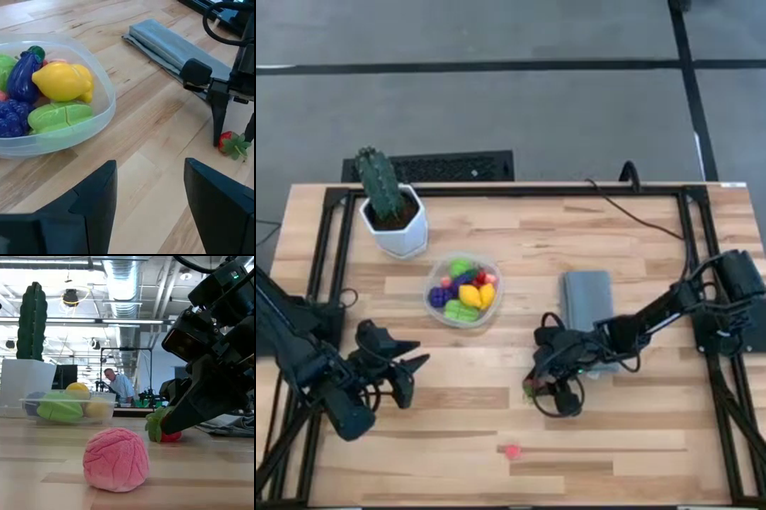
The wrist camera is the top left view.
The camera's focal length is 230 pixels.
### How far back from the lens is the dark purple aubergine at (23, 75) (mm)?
Approximately 247 millimeters

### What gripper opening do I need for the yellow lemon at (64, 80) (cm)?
Approximately 4.7 centimeters

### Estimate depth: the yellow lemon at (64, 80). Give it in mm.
Approximately 248 millimeters

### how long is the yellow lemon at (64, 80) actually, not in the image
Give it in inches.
Approximately 2.9 inches

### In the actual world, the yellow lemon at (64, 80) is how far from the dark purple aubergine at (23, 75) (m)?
Approximately 0.045 meters

